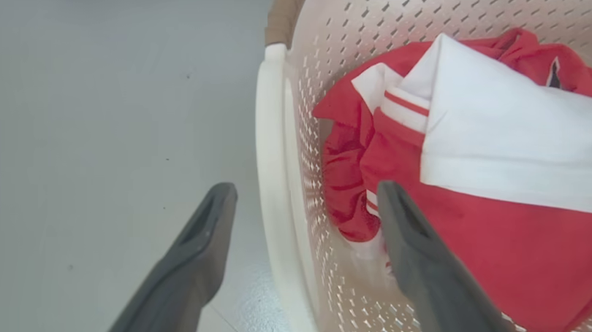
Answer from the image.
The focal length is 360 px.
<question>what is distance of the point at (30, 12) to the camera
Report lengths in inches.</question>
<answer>The range from the camera to the point at (30, 12) is 12.7 in.</answer>
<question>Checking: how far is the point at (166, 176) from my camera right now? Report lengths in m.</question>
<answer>Measured from the camera, the point at (166, 176) is 0.316 m away.</answer>
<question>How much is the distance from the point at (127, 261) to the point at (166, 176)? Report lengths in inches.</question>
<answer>The straight-line distance between the point at (127, 261) and the point at (166, 176) is 3.1 in.</answer>
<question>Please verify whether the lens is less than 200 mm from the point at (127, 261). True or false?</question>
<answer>false</answer>
